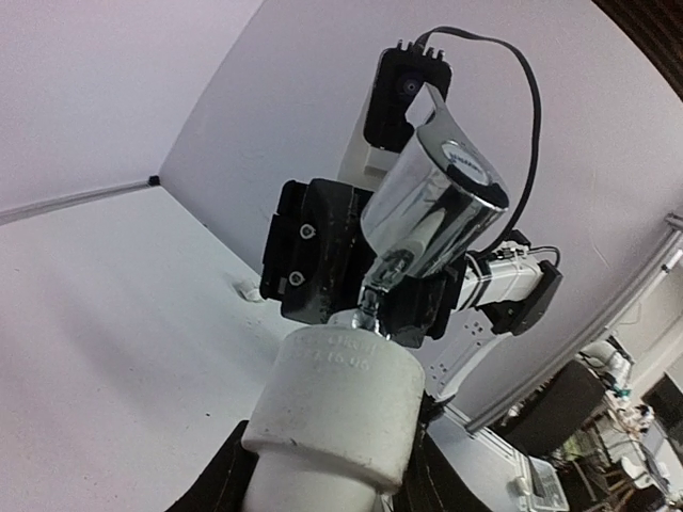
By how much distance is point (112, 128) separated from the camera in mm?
603

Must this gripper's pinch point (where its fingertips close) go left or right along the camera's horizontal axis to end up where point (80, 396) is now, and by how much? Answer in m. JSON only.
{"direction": "left", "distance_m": 0.315}

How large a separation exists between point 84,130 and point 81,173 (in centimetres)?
10.5

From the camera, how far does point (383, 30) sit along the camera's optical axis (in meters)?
0.64

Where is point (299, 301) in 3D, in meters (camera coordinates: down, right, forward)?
(0.023, -0.015, 0.159)

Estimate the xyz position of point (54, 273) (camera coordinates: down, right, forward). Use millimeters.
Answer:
(37, -431, 450)

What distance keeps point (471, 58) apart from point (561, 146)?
25.4 cm

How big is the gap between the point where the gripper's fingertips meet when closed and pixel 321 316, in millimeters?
64

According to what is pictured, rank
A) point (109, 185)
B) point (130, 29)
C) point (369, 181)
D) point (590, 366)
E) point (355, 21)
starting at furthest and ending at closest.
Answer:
point (590, 366), point (109, 185), point (355, 21), point (130, 29), point (369, 181)

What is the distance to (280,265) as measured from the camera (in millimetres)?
180

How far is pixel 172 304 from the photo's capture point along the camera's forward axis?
0.58 m

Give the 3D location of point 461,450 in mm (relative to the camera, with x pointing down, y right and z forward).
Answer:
(480, 308, 742)

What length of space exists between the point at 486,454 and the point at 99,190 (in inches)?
44.54

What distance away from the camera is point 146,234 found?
67.3cm

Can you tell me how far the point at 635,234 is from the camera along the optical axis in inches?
23.95

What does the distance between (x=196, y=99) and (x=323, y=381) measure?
0.88 metres

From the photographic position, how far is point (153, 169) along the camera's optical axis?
2.759ft

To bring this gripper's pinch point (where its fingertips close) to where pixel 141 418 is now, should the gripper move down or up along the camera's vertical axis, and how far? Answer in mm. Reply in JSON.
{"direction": "down", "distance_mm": 166}

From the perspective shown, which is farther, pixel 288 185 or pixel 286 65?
pixel 286 65

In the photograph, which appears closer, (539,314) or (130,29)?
(539,314)

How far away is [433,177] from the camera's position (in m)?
0.08

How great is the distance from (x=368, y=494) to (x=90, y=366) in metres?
0.48

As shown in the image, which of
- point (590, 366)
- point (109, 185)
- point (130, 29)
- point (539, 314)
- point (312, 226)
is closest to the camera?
point (312, 226)

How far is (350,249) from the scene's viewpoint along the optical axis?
0.499 feet

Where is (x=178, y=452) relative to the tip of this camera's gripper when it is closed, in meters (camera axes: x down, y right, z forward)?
(0.208, -0.198, 0.294)

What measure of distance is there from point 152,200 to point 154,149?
0.13m

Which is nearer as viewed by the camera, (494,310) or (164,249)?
(494,310)
